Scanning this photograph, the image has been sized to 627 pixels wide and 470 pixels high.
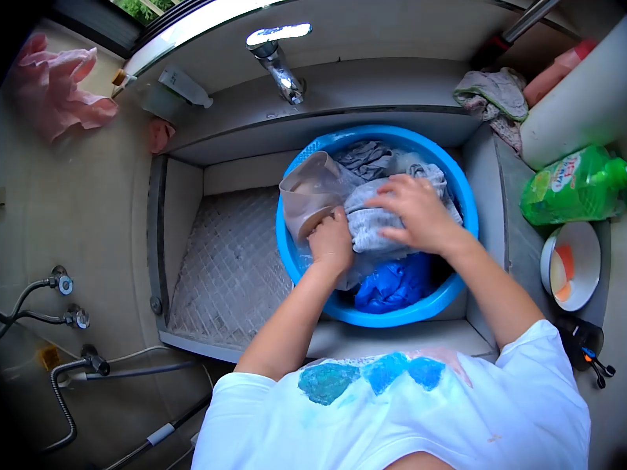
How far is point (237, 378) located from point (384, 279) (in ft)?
0.960

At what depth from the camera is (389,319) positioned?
0.401 metres

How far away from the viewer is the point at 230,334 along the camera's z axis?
456 mm

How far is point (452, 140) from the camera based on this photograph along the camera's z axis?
496mm

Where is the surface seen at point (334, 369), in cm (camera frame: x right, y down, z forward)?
(2.2, 15.9, 25.3)

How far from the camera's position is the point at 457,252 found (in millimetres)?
274

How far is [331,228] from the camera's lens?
0.434 m

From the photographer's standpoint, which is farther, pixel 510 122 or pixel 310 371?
pixel 510 122

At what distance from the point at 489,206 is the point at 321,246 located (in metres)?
0.344

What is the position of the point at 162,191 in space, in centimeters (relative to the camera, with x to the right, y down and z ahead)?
(-38.2, -11.2, 51.5)

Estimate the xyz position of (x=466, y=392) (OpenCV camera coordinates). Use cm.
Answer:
(14.8, 15.6, 16.4)

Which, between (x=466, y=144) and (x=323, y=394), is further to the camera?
(x=466, y=144)

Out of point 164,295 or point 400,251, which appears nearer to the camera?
point 400,251

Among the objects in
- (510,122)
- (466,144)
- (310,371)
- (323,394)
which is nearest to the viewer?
(323,394)

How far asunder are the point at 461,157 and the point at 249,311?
62.1cm

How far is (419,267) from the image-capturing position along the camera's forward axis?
0.397 m

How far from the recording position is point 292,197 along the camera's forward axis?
440 millimetres

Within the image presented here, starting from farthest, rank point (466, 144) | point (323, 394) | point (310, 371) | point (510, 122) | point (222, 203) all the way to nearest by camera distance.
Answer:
point (222, 203) → point (466, 144) → point (510, 122) → point (310, 371) → point (323, 394)

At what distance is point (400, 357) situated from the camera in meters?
0.276

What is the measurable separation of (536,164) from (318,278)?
43.6cm

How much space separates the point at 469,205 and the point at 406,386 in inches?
12.80

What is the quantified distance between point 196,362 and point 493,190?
88.7 cm

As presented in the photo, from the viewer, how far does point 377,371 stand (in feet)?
0.804
